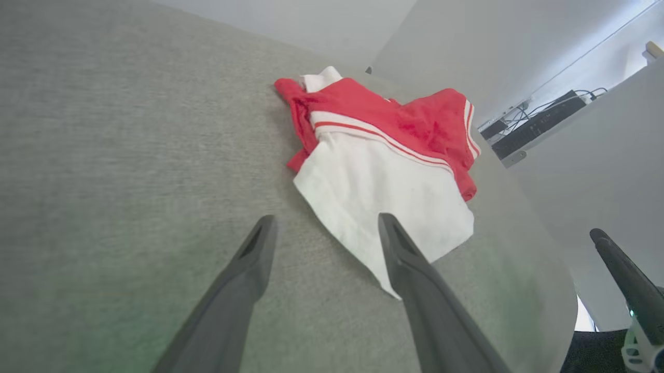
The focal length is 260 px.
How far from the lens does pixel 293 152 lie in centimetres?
21.4

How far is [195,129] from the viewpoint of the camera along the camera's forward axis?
0.586 feet

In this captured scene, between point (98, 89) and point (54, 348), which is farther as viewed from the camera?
point (98, 89)

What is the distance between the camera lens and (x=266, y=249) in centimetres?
8.9

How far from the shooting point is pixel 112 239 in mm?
119

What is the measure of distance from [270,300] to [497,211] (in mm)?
408

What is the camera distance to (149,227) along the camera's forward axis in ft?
0.425

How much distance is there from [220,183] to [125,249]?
6.1cm

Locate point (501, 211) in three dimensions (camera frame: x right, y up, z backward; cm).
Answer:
(28.8, -5.3, -42.0)

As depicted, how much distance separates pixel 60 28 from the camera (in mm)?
172

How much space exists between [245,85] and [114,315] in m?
0.198

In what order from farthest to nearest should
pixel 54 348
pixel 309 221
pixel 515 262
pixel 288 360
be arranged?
pixel 515 262
pixel 309 221
pixel 288 360
pixel 54 348

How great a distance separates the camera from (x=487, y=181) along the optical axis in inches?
18.28

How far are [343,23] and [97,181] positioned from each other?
46.7cm

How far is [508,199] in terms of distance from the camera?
1.558 feet

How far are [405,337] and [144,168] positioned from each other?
19.9cm

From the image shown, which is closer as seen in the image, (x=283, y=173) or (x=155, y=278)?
(x=155, y=278)

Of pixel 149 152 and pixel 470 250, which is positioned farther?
pixel 470 250

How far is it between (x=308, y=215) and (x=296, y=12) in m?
0.386

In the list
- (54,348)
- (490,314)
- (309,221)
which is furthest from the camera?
(490,314)

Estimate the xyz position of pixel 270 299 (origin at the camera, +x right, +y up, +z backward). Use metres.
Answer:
(-0.033, -0.067, -0.141)

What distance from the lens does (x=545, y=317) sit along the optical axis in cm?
30.9

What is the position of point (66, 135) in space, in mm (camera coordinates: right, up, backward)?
(-144, 24, -133)
